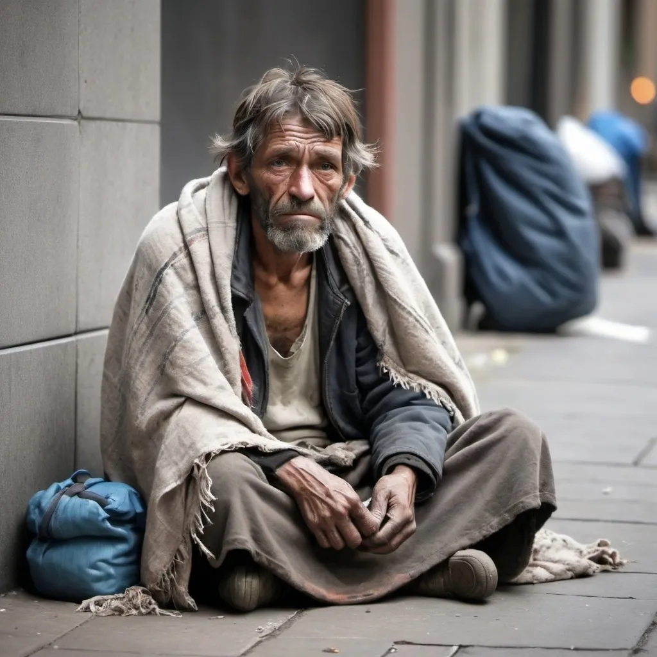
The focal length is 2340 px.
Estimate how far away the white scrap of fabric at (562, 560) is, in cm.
725.3
